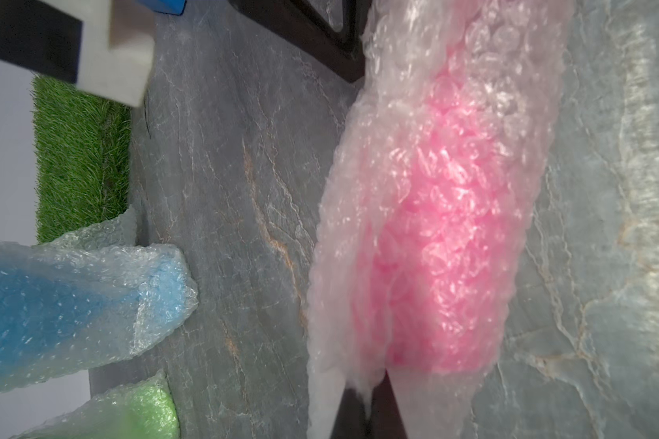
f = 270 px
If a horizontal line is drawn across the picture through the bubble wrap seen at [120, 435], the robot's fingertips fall above it.
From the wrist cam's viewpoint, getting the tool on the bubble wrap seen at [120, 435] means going down.
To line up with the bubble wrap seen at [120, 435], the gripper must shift left.
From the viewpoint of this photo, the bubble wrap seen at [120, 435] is 26 cm away.
